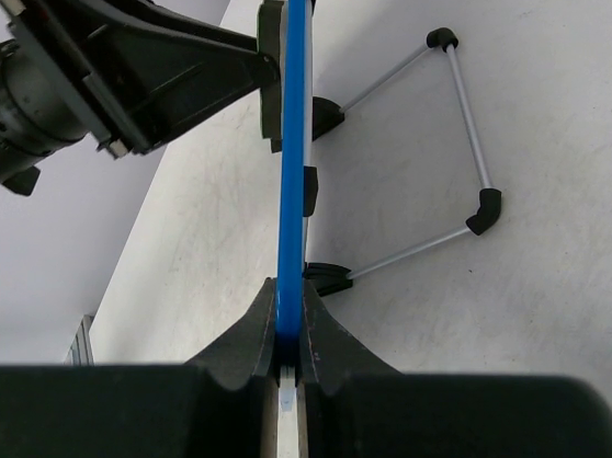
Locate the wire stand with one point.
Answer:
[472,137]

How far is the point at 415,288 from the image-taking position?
0.840ft

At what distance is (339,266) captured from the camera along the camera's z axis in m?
0.308

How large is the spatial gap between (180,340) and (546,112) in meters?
0.409

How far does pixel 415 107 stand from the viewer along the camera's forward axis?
0.993 feet

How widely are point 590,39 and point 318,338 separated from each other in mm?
225

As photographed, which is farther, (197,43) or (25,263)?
(25,263)

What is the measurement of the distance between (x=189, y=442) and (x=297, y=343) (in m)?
0.067

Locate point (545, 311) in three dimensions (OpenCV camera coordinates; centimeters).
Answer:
(11.0, 3.8, 19.7)

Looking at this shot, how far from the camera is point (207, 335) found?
1.414 feet

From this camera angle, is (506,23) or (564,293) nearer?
(564,293)

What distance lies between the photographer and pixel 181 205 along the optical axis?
0.600 meters

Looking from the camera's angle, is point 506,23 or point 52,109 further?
point 506,23

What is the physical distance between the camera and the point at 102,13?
200mm

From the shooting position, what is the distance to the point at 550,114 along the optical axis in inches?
8.88

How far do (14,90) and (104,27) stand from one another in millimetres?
70

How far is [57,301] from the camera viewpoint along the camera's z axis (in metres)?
0.791

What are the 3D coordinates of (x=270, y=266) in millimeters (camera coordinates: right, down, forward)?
(-32, 34, 382)
